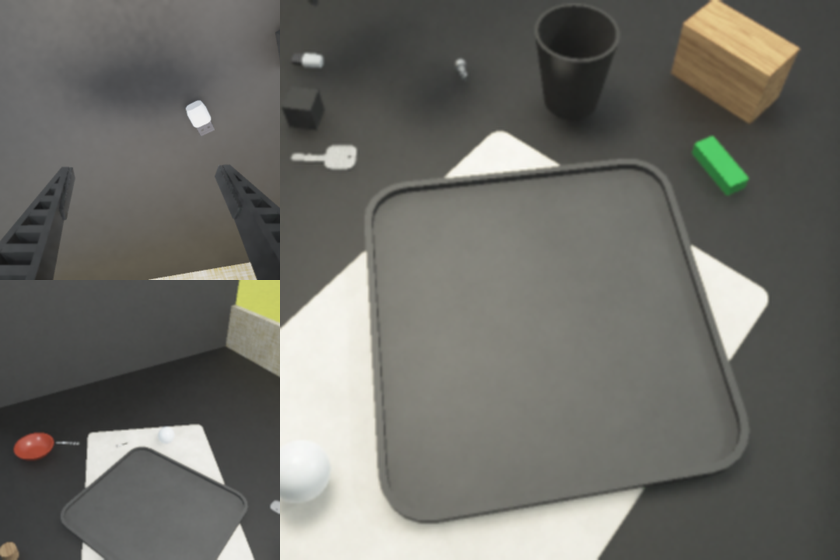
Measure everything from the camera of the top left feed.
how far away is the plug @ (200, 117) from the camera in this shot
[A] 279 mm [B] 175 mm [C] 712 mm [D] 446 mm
B
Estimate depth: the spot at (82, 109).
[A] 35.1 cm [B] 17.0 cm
B
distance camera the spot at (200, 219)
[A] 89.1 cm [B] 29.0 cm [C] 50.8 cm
B
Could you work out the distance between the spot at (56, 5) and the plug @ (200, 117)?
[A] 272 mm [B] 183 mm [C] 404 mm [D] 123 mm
D
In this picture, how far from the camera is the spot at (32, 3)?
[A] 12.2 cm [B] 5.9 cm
A
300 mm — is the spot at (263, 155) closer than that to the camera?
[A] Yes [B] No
A
